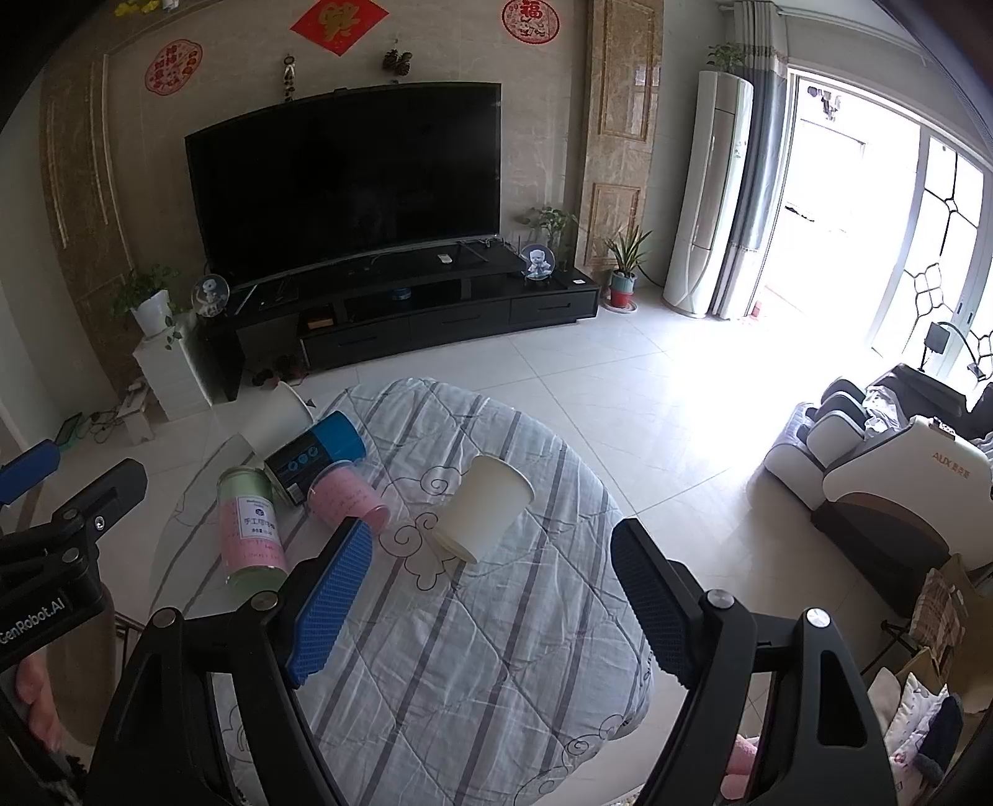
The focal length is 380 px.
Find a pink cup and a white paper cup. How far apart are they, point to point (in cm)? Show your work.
Pink cup: at (339, 493), depth ≈ 34.9 cm
White paper cup: at (494, 493), depth ≈ 34.9 cm
Gap across the image ≈ 15.0 cm
Depth gap = 34.9 − 34.9 = 0.0 cm
Straight-line distance = √(gap across the image² + depth gap²) = √(15.0² + 0.0²) = 15.0 cm
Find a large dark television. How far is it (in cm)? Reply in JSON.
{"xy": [322, 180], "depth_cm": 130.5}
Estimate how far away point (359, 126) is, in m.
1.192
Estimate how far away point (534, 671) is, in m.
0.280
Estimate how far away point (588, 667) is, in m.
0.280
